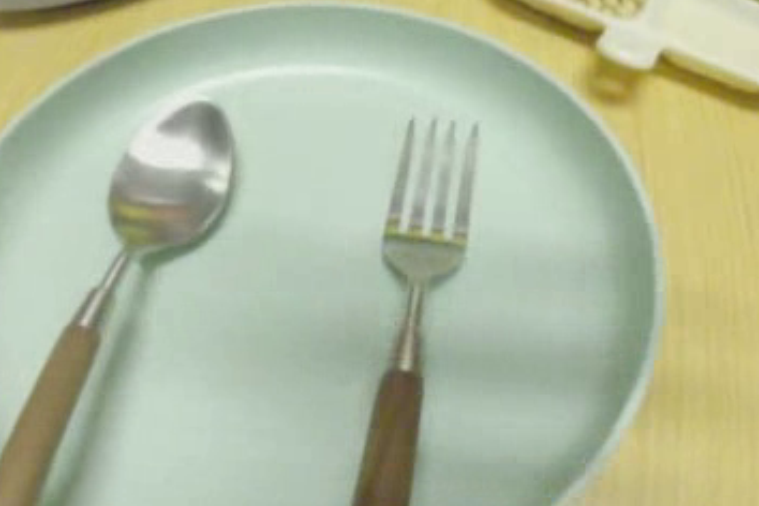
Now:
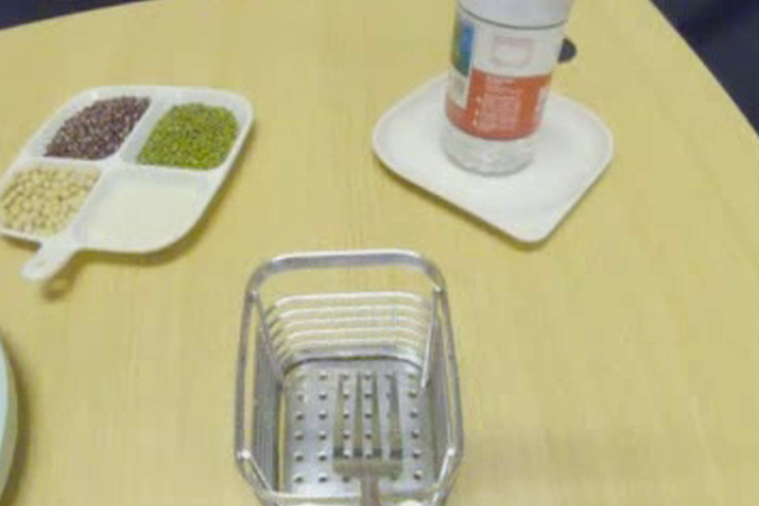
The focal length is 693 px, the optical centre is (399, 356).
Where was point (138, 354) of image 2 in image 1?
out of view
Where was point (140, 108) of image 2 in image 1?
out of view
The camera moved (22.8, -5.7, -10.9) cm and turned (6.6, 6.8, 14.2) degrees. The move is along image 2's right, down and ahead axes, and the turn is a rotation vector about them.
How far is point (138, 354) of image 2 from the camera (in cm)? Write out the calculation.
In image 1: out of view, so can't triangulate
Estimated depth ≈ 34.8 cm
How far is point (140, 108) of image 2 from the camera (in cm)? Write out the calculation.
In image 1: out of view, so can't triangulate
Estimated depth ≈ 43.9 cm
